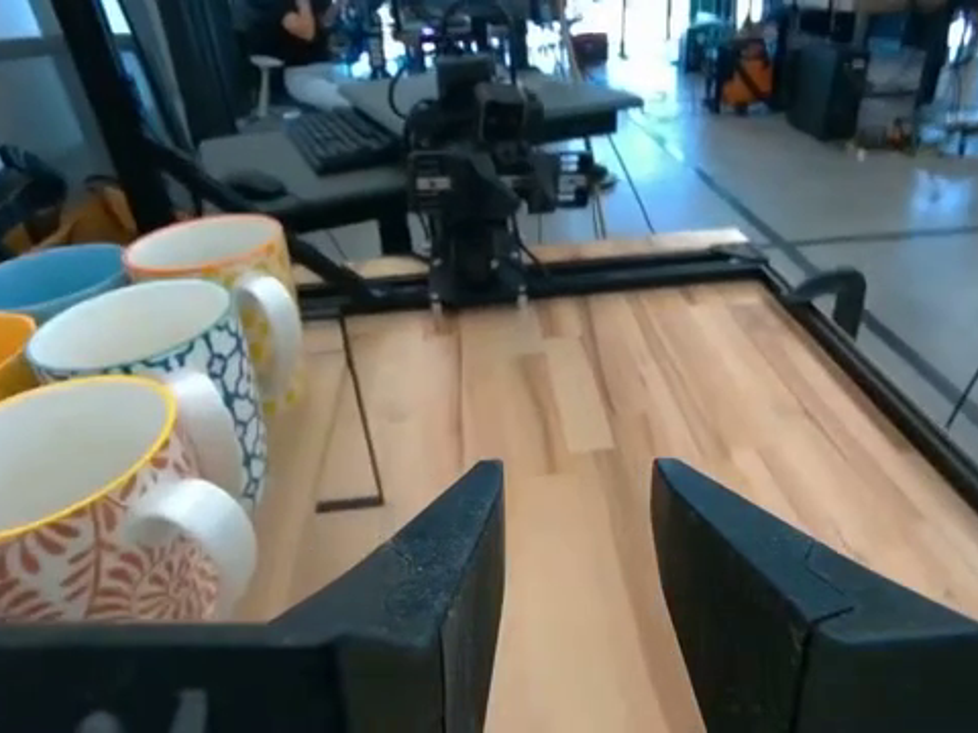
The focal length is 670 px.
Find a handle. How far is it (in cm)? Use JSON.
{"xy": [186, 505], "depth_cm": 20.3}
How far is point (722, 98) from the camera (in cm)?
548.1
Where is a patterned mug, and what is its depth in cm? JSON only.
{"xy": [157, 328], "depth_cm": 29.5}
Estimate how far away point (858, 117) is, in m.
4.793
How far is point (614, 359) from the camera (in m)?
0.723
